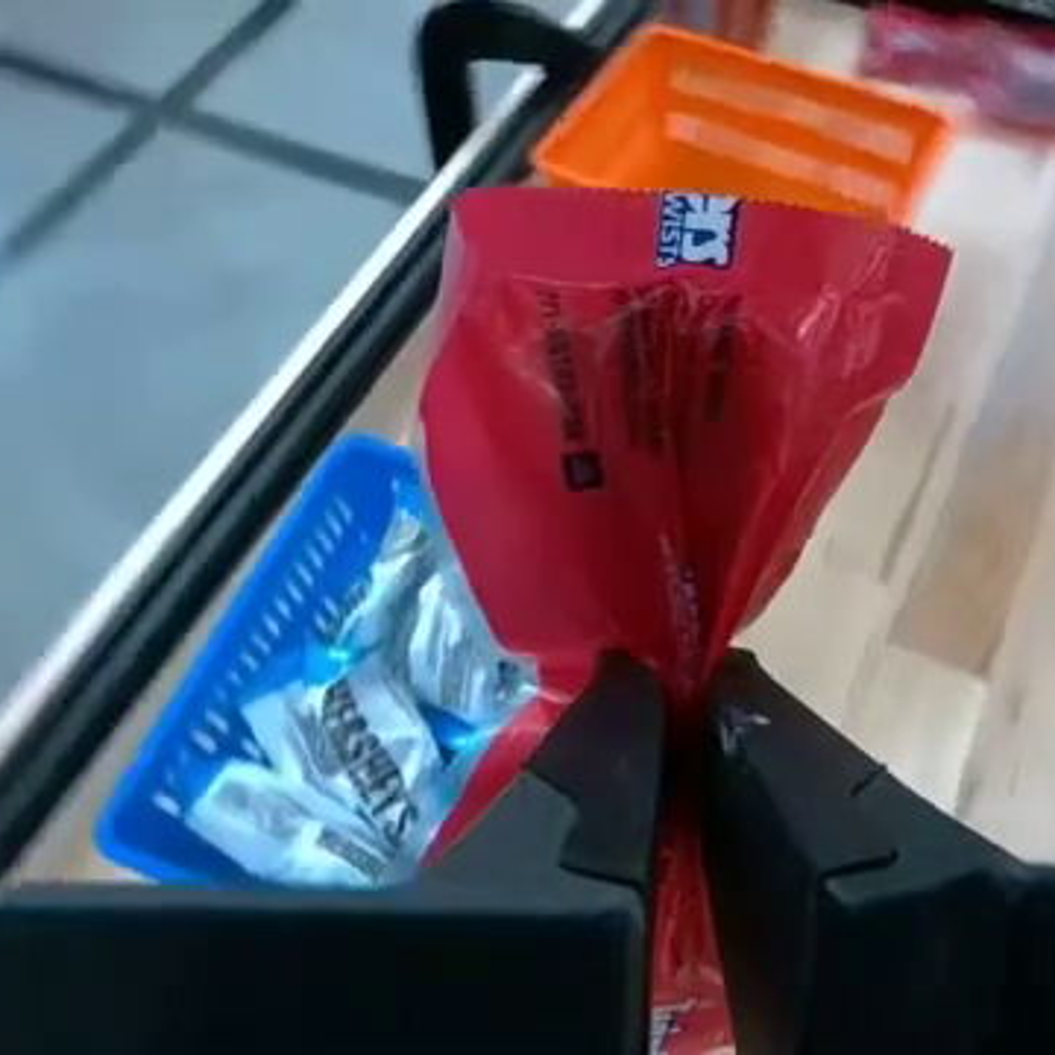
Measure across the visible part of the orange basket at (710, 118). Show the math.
Physical size ≈ 16.2 cm
Edge pixels: (575, 102), (948, 142)
Size in the image = √((948 − 575)² + (142 − 102)²) = 375 px
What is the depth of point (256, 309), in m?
1.624
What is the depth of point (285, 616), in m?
0.318
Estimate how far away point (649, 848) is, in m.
0.065
